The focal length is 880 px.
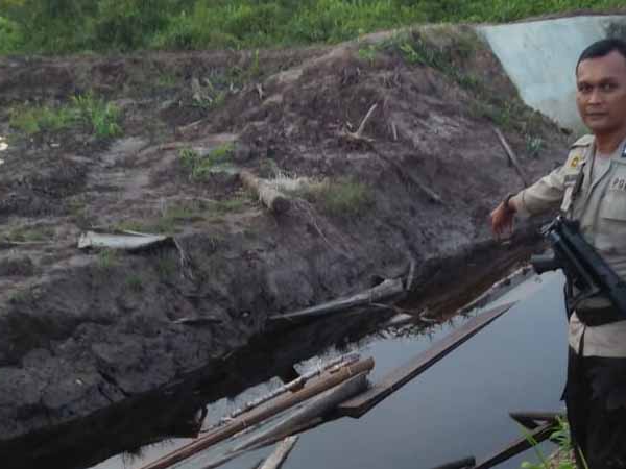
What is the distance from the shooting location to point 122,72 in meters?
18.0

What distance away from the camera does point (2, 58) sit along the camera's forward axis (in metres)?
19.3

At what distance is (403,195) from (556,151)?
4043 mm

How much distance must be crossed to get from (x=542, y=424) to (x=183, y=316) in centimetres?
406

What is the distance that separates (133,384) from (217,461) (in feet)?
6.75

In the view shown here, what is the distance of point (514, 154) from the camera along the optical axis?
14.2 meters

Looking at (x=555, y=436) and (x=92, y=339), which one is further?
(x=92, y=339)

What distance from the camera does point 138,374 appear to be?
27.5ft

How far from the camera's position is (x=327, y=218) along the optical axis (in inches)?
434

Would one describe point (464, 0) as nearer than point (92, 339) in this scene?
No

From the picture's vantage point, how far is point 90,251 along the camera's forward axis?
923cm

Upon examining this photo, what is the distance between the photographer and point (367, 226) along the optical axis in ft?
37.3

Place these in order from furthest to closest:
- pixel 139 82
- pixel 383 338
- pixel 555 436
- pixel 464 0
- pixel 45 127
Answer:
pixel 464 0, pixel 139 82, pixel 45 127, pixel 383 338, pixel 555 436

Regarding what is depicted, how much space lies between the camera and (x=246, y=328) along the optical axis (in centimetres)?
941

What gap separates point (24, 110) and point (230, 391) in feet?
32.6

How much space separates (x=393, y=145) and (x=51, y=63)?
9273mm

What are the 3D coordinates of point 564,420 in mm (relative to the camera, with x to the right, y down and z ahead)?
(1664, 1230, 5740)

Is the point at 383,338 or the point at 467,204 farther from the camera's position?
the point at 467,204

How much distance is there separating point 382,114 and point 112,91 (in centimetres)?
660

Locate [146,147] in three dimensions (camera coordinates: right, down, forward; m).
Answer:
(-2.57, -1.35, 13.61)

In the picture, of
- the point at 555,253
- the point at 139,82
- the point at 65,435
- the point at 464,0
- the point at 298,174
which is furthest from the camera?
the point at 464,0

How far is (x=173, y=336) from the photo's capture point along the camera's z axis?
8825 millimetres

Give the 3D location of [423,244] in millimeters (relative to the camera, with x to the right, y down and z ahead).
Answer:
(1472, 133, 11674)
